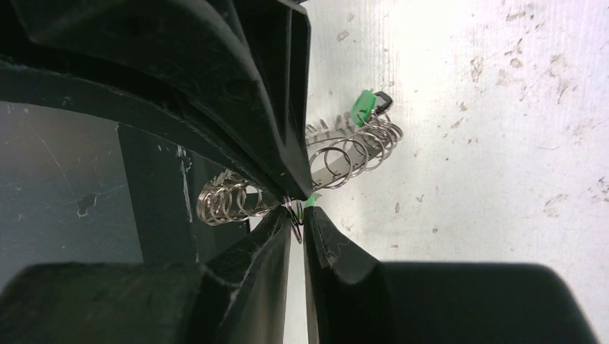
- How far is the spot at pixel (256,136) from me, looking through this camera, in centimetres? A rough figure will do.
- Looks like 10 centimetres.
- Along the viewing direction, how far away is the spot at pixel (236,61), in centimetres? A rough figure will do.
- It's roughly 7 centimetres from the lens.
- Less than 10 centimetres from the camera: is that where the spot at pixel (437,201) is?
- Nope.
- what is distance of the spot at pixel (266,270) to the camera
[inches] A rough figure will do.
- Close to 3 inches.
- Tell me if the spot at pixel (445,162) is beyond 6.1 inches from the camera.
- Yep.
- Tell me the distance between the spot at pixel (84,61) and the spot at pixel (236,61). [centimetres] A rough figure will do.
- I get 3 centimetres.
